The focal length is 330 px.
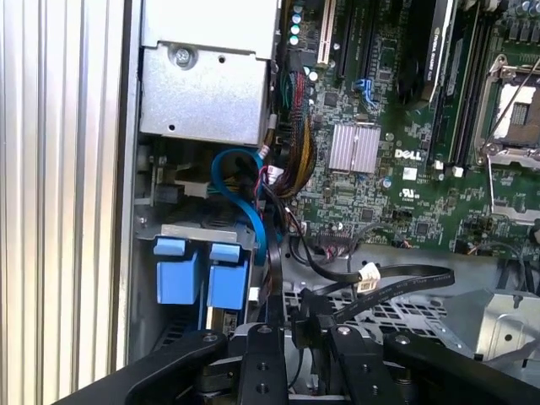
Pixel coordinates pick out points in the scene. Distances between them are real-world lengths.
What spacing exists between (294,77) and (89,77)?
0.216m

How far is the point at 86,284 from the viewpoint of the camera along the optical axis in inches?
14.15

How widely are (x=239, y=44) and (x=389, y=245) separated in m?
0.250

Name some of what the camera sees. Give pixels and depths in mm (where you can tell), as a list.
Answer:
- blue cable [218,175]
- white connector [369,273]: 212 mm

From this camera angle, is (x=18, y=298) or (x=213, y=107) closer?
(x=213, y=107)

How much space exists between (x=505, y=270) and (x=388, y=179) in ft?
0.557

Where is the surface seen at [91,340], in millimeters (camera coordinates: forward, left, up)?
(371, 201, -151)

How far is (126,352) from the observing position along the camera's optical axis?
19.8 cm

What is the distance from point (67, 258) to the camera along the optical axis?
1.162ft

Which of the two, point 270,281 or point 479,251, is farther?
point 479,251

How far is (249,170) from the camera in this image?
25.3cm

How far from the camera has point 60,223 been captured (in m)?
0.347

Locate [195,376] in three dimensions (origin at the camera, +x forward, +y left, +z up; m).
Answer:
(0.100, 0.023, -0.052)

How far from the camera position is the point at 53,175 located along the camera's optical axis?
339mm

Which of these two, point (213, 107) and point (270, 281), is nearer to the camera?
point (213, 107)

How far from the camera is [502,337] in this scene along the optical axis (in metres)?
0.263

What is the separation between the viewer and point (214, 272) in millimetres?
196

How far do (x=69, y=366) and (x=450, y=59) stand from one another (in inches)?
19.91
